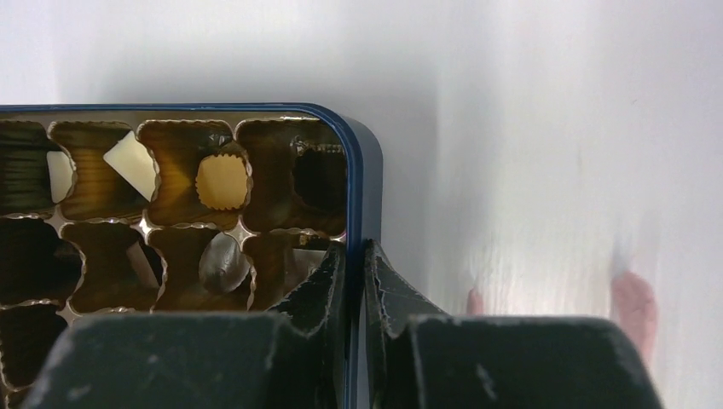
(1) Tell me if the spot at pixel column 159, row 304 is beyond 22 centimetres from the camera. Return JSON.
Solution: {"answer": false}
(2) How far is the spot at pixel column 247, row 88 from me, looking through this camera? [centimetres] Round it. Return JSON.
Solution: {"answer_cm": 19}
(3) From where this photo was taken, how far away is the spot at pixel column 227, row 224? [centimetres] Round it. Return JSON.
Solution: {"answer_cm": 16}
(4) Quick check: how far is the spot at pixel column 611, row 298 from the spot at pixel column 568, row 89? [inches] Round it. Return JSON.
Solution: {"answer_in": 4}
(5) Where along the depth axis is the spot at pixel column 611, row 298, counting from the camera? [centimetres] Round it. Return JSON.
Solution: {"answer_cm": 17}
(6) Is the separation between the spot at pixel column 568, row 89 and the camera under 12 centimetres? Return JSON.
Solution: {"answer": false}
